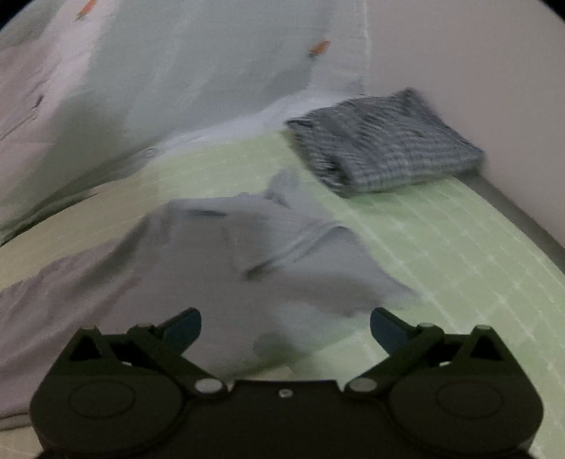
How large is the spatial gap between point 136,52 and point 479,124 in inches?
22.90

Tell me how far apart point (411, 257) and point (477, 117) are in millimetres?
292

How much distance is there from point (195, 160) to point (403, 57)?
460 millimetres

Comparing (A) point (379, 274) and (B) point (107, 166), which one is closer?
(A) point (379, 274)

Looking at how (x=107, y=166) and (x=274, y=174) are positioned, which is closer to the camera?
(x=274, y=174)

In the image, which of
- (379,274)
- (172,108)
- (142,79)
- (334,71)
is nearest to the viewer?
(379,274)

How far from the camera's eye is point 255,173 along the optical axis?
0.385 m

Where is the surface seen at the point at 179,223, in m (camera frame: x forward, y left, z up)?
(0.290, 0.127, 0.024)

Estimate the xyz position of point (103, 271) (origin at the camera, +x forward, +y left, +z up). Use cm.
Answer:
(26.0, 22.4, -3.4)

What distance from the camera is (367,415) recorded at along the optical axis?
44 mm

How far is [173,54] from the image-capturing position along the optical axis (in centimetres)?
33.9

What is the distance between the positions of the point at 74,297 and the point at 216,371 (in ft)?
0.739

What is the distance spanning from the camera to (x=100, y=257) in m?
0.286

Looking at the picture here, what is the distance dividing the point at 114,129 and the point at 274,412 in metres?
0.523

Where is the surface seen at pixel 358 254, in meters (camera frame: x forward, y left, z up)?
(0.243, -0.067, -0.010)

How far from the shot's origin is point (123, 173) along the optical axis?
449 millimetres

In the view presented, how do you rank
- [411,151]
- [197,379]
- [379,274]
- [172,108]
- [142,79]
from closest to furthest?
[197,379], [379,274], [411,151], [142,79], [172,108]

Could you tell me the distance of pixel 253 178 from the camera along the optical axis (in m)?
0.374

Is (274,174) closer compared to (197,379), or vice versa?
(197,379)

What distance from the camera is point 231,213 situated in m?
0.296

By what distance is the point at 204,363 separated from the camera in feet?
0.582

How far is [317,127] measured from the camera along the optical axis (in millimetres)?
366

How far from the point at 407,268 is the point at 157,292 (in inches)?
9.50
